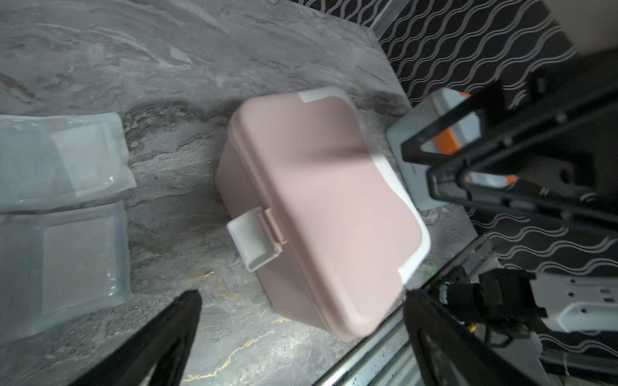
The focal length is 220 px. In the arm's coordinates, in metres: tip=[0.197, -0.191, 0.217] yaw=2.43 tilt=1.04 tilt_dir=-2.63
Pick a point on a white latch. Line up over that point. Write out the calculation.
White latch: at (256, 242)
Where the gripper would land: (216, 304)
Error right in the picture ≈ 0.006 m
Error up in the picture ≈ 0.046 m
Picture right, in the arm's axes = (cos(yaw), sin(yaw)) = (cos(2.43), sin(2.43)) = (-0.757, 0.653)
Picture up, in the arm's axes = (-sin(yaw), cos(yaw)) = (-0.653, -0.757)
Move = error right · picture right + error up · picture up = 0.006 · (-0.757, 0.653) + 0.046 · (-0.653, -0.757) = (-0.035, -0.031) m
Goal = tip + move = (0.197, -0.191) + (-0.035, -0.031) = (0.162, -0.222) m
Distance to move = √((-0.035)² + (-0.031)²) = 0.047 m
Lined up already (within 0.02 m)? 0.047 ≥ 0.02, so no
